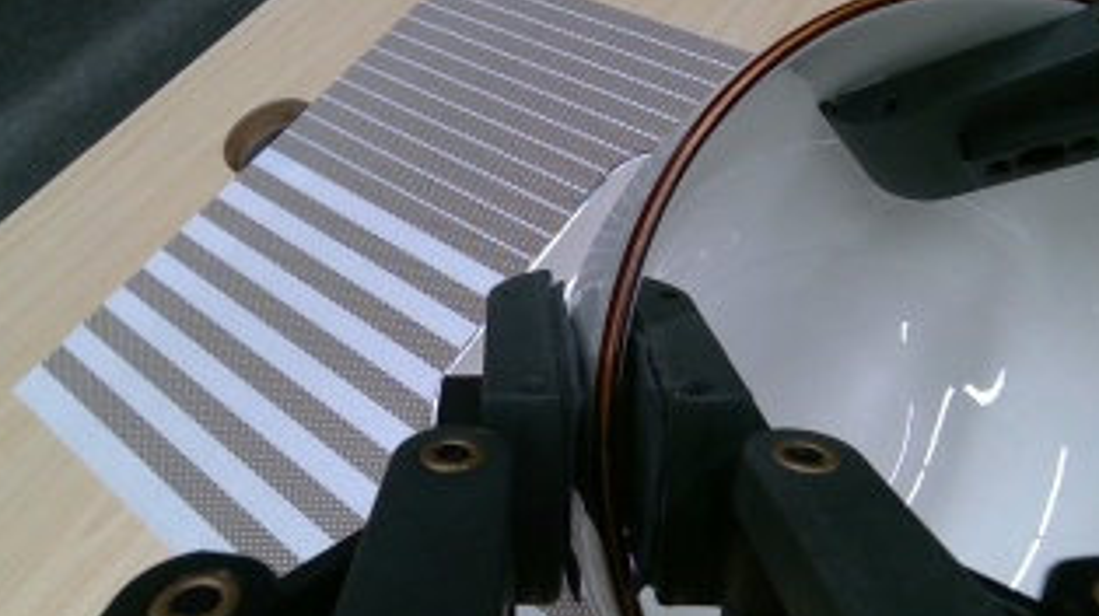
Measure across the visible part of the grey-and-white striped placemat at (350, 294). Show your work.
Real size ≈ 30.0 cm
Endpoints: (135, 510), (630, 15)
Size in the image = √((630 − 135)² + (510 − 15)²) = 700 px
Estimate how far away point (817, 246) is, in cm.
14.2
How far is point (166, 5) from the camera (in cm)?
158.1
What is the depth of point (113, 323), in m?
0.320
